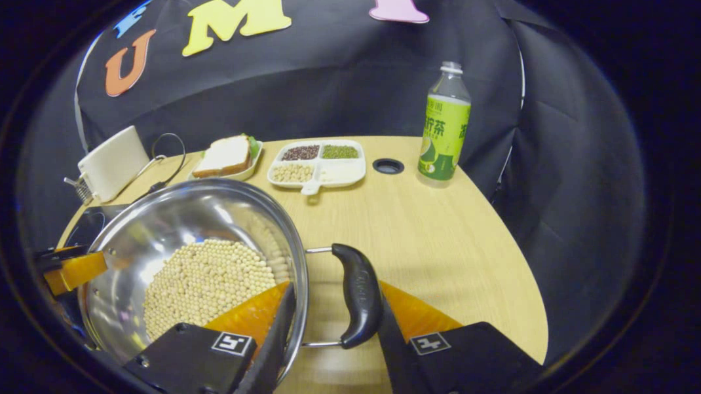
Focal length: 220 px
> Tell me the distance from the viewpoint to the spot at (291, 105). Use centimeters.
53.0 centimeters.
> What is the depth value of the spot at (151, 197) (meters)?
0.175 meters.
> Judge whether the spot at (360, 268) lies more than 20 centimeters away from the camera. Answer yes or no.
No.
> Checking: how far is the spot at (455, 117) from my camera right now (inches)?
9.1 inches.
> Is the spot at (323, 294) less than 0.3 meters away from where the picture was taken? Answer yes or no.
Yes.
